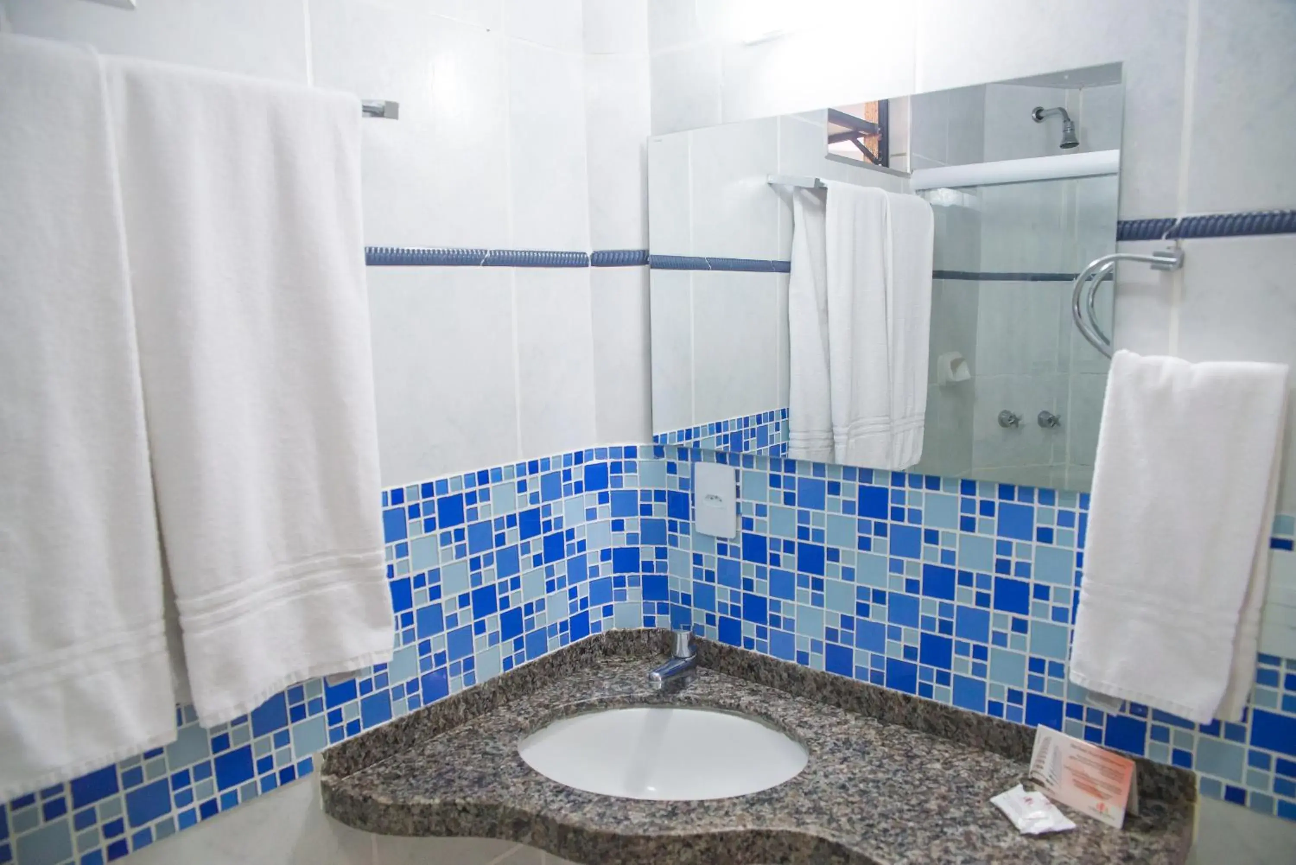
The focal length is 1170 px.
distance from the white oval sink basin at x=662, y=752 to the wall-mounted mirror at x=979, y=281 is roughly 0.8 m
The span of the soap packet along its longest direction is 0.1 m.
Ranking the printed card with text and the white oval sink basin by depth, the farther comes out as the white oval sink basin.
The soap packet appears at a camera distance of 1.3 m.
